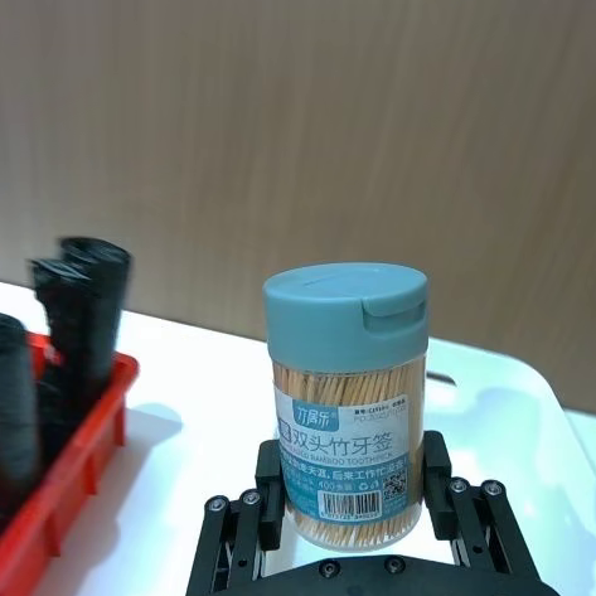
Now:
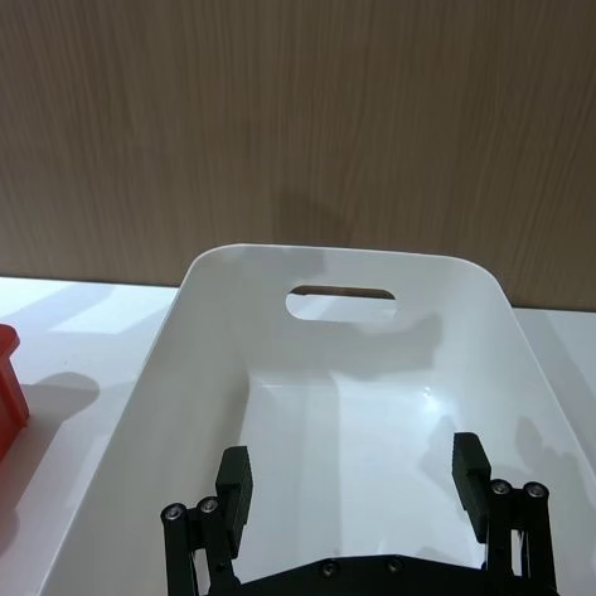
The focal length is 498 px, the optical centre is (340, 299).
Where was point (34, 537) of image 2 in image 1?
[133, 547]
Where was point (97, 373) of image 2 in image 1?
[180, 407]
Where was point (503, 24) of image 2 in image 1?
[572, 173]
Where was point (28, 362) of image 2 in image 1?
hidden
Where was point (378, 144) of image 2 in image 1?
[451, 248]
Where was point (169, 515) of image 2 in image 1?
on the gripper
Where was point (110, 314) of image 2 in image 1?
[188, 354]
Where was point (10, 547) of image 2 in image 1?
[114, 552]
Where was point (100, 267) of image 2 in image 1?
[183, 310]
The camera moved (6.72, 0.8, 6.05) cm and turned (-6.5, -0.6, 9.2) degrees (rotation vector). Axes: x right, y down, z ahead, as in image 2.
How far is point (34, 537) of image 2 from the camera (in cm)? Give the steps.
Match in image 1: (133, 547)
Lens distortion: small
With the camera's turn undone = (133, 547) rotated by (6.5, 0.6, -9.2) degrees = (185, 507)
Disparity in x = 185 - 34 = 151 px
Pixels from centre = 185 - 340 = -155 px
Depth = (focal length * move right - pixels from centre * move ahead) / disparity = (498 * 6.72 - (-155) * 6.05) / 151 = (3346.56 - (-937.75)) / 151 = 4284.31 / 151 = 28.4 cm
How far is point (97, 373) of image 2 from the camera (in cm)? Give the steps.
Match in image 1: (180, 407)
Lens distortion: small
With the camera's turn undone = (180, 407) rotated by (6.5, 0.6, -9.2) degrees = (203, 372)
Disparity in x = 203 - 97 = 106 px
Pixels from centre = 203 - 340 = -137 px
Depth = (focal length * move right - pixels from centre * move ahead) / disparity = (498 * 6.72 - (-137) * 6.05) / 106 = (3346.56 - (-828.85)) / 106 = 4175.41 / 106 = 39.4 cm
